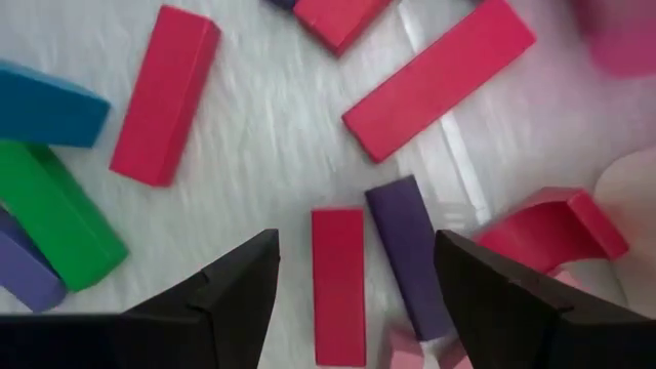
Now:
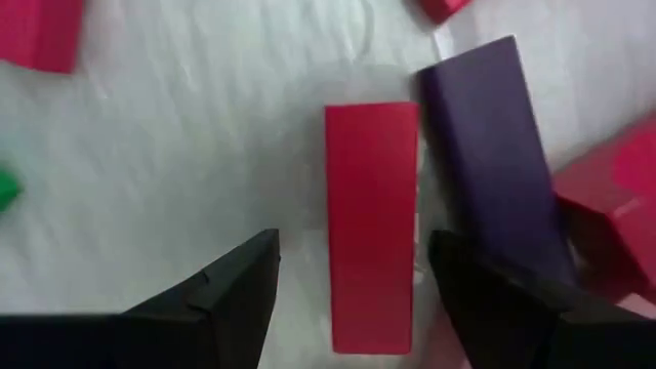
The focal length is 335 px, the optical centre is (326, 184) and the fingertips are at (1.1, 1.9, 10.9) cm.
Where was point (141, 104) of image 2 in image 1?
[208, 205]
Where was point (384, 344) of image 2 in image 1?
[350, 358]
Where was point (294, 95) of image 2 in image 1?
[295, 203]
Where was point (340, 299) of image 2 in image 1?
[321, 323]
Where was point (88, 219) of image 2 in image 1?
[167, 274]
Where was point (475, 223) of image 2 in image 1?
[399, 282]
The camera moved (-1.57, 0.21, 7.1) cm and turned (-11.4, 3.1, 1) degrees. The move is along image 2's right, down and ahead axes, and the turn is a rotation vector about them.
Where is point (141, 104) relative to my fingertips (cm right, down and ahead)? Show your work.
In image 1: (208, 205)
Lens distortion: small
Without the rotation = (208, 205) rotated by (11.4, -3.1, -1) degrees = (186, 140)
Parallax in x = 186 - 141 = 45 px
Pixels from centre = 186 - 326 = -140 px
Depth = (focal length * move right - pixels from centre * move ahead) / parallax = (335 * (-1.57) - (-140) * 7.1) / 45 = (-525.95 - (-994)) / 45 = 468.05 / 45 = 10.4 cm
Right of the camera = (x - centre x) * depth / focal length = (141 - 326) * 10.4 / 335 = -5.7 cm
Down from the camera = (y - centre y) * depth / focal length = (104 - 184) * 10.4 / 335 = -2.5 cm
From the fingertips = (right, down, depth) - fingertips = (-5.7, -2.5, 10.4) - (1.1, 1.9, 10.9) = (-6.8, -4.4, -0.5) cm
Would closing now pinch that exact spot? no
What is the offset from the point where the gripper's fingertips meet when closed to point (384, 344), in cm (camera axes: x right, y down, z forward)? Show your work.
In image 1: (350, 358)
Lens distortion: small
Without the rotation = (350, 358) rotated by (11.4, -3.1, -1) degrees = (333, 280)
Parallax in y = 280 - 344 = -64 px
Pixels from centre = 280 - 184 = 96 px
Depth = (focal length * move down - pixels from centre * move ahead) / parallax = (335 * 0.21 - 96 * 7.1) / (-64) = (70.35 - 681.6) / (-64) = -611.25 / (-64) = 9.6 cm
Right of the camera = (x - centre x) * depth / focal length = (384 - 326) * 9.6 / 335 = 1.7 cm
Down from the camera = (y - centre y) * depth / focal length = (344 - 184) * 9.6 / 335 = 4.6 cm
From the fingertips = (right, down, depth) - fingertips = (1.7, 4.6, 9.6) - (1.1, 1.9, 10.9) = (0.6, 2.7, -1.3) cm
Would closing now pinch that exact spot? no
